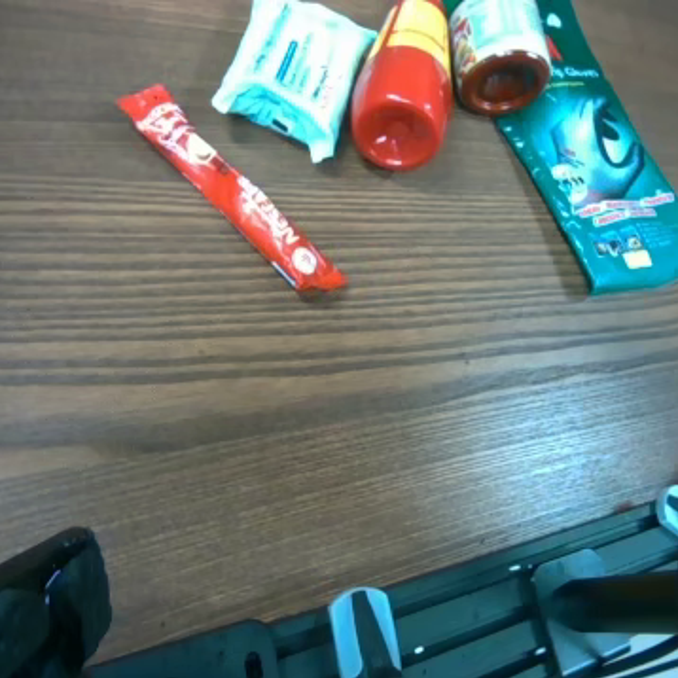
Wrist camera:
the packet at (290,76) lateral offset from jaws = left 65 millimeters
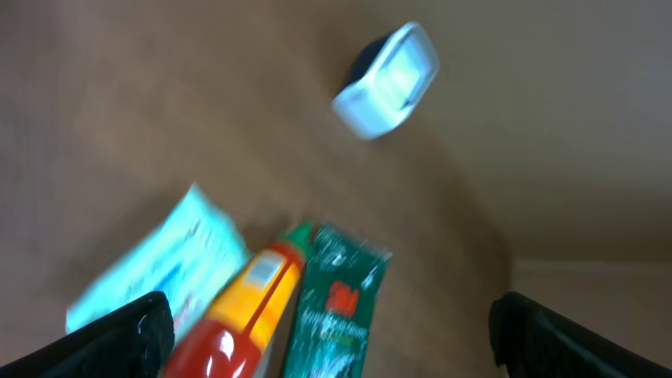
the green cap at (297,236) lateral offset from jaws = left 40 millimeters
